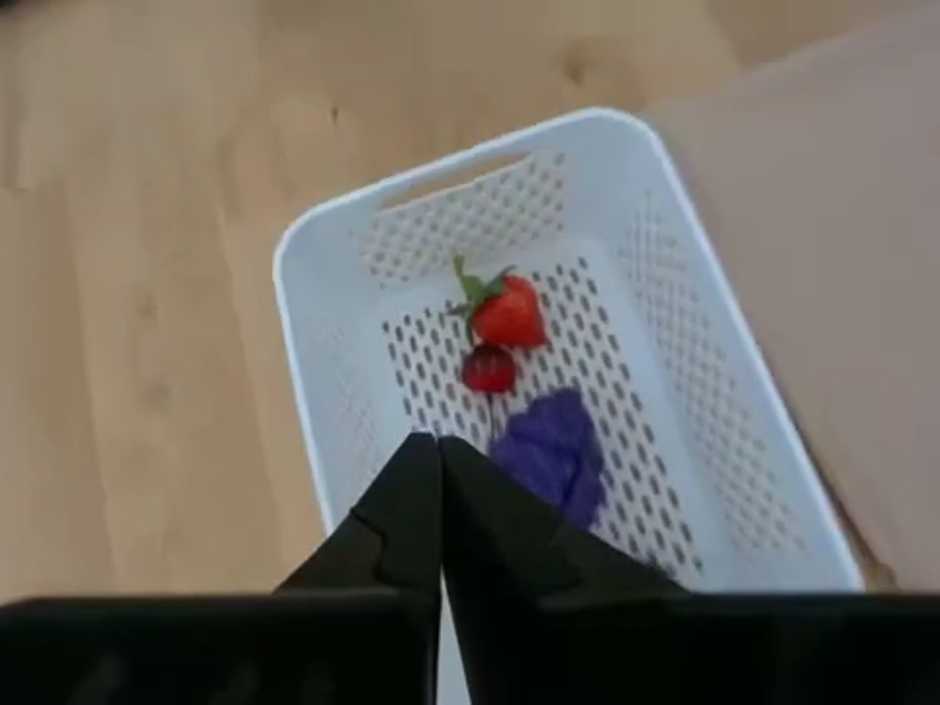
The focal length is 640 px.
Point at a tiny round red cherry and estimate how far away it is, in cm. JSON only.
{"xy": [492, 369], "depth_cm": 27.6}
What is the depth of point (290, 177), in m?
0.337
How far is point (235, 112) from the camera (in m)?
0.356
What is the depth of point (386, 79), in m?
0.338
